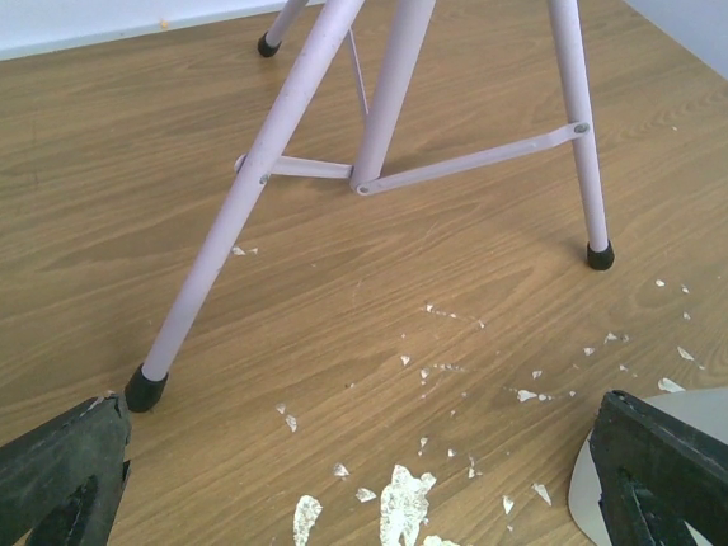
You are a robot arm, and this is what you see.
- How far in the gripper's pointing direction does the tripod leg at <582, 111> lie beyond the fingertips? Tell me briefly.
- 21.6 centimeters from the fingertips.
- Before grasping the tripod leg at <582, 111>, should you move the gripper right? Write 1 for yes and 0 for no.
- 1
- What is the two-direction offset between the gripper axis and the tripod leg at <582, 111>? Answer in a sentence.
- Shift 12.9 centimeters to the right and 2.0 centimeters up.
